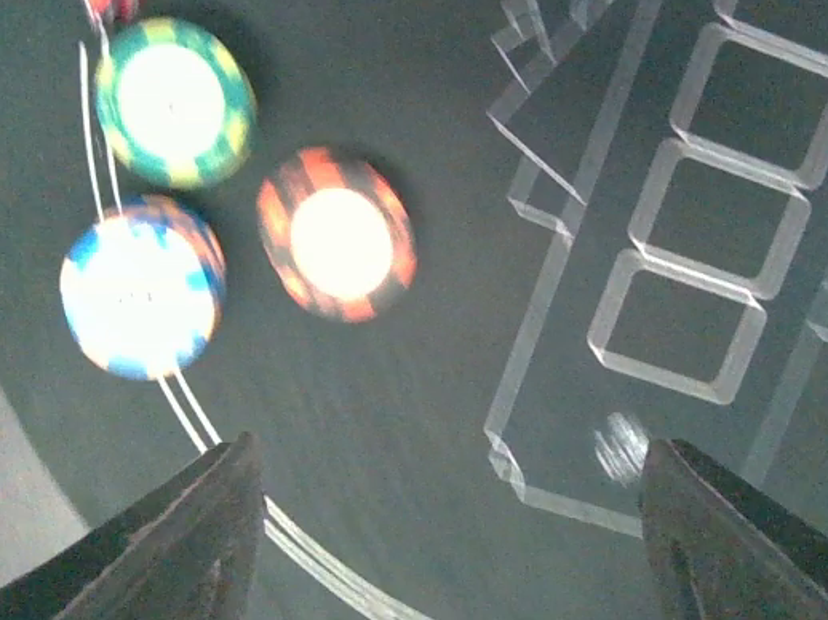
The green chip at (x=176, y=104) is positioned to the gripper's left.
In the gripper's forward direction, the gap from the tips to the green chip at (x=176, y=104) measures 0.092 m.
